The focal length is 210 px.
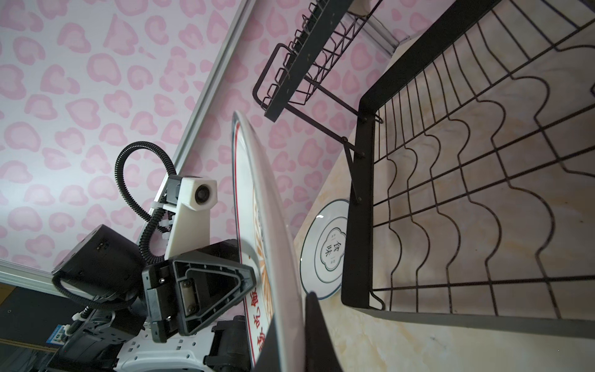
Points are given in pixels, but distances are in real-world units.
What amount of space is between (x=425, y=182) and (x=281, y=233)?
0.911 ft

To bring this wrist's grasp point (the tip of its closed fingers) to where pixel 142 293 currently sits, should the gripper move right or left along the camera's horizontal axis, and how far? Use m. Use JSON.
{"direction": "left", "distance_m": 0.174}

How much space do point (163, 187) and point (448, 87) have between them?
420 millimetres

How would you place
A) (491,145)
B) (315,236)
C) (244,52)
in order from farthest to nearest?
(244,52) > (315,236) > (491,145)

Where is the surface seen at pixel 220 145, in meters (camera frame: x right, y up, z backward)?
(-0.224, 0.117, -0.617)

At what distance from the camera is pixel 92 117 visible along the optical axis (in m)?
0.537

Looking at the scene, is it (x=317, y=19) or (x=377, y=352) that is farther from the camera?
(x=377, y=352)

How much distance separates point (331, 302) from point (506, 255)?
275 millimetres

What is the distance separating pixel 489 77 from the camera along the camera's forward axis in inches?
10.57

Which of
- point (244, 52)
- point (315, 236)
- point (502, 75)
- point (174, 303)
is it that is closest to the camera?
point (174, 303)

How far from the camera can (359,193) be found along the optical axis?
0.349 m

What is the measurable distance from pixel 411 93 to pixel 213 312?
0.454 metres

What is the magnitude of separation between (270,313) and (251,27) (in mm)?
642

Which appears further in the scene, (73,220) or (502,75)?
(73,220)

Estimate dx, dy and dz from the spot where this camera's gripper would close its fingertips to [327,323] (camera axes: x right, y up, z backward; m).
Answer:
(0.058, -0.178, -0.278)

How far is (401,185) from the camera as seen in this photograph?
32.2 cm

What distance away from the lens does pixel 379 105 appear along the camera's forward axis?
0.466 m

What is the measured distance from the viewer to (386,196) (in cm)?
34.0

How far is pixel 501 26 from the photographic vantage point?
286 millimetres

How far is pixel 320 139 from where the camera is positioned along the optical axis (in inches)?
26.54

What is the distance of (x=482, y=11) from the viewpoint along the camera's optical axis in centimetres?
31.7

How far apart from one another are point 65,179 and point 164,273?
62.6 cm

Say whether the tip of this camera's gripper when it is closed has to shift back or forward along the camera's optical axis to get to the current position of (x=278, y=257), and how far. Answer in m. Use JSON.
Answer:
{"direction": "back", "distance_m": 0.022}

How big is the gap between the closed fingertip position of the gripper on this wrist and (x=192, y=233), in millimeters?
168

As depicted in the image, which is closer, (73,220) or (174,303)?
(174,303)

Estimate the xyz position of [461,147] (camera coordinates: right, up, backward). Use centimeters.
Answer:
(20.9, 4.7, -26.2)

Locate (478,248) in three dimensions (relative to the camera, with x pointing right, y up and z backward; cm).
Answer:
(18.1, -5.7, -20.5)
